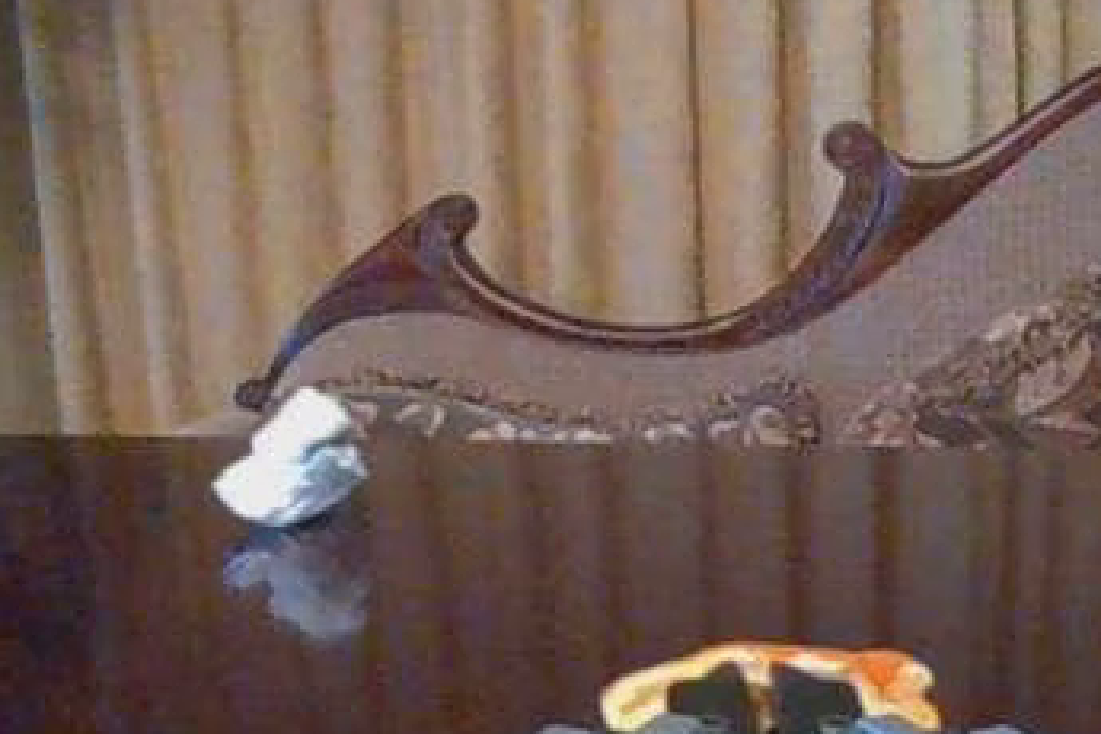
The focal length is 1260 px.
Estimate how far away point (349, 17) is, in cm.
227.6
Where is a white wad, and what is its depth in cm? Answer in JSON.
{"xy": [288, 461], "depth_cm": 39.6}
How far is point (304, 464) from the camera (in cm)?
39.6
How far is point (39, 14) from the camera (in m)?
2.37
